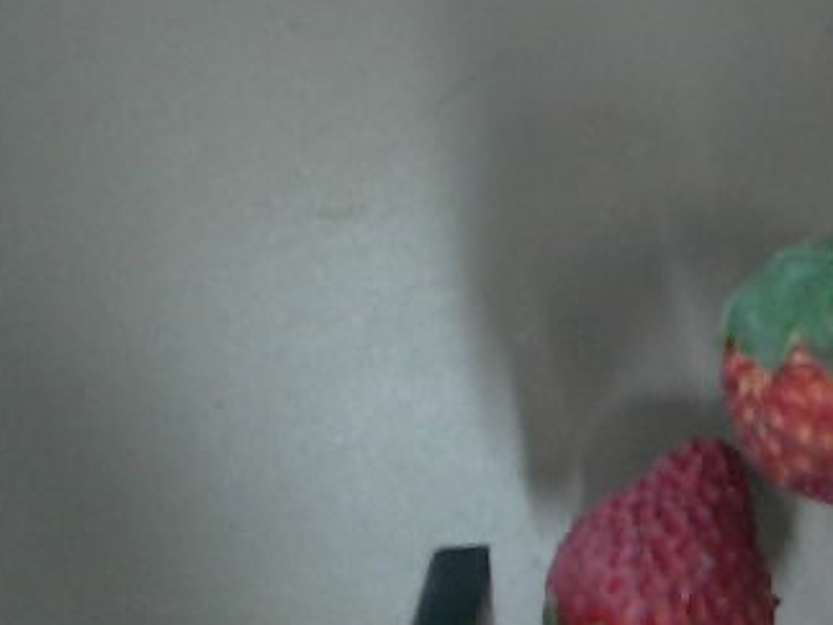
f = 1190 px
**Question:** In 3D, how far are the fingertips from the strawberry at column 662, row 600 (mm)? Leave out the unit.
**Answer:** 17

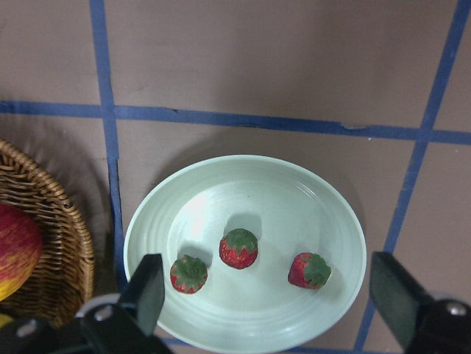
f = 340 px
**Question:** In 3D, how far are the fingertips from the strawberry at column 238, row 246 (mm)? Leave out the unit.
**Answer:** 109

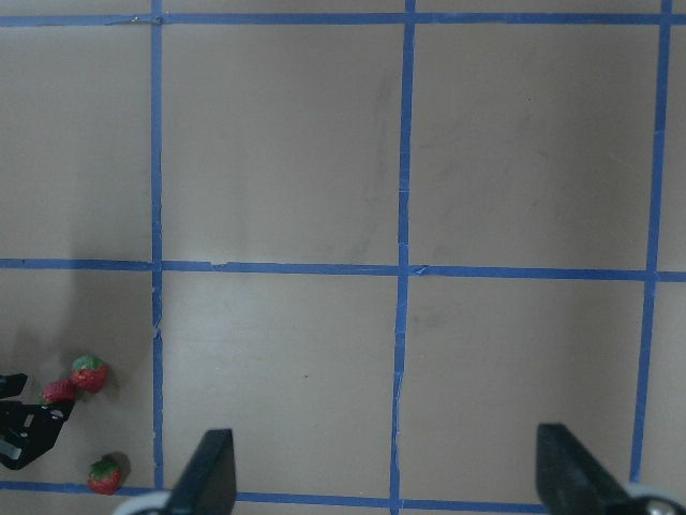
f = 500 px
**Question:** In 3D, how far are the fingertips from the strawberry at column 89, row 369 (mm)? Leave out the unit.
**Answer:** 412

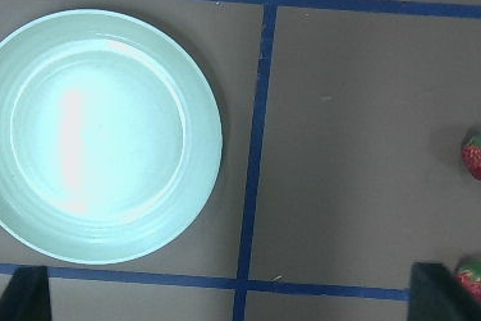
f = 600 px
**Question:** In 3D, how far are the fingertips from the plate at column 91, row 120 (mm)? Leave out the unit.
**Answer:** 323

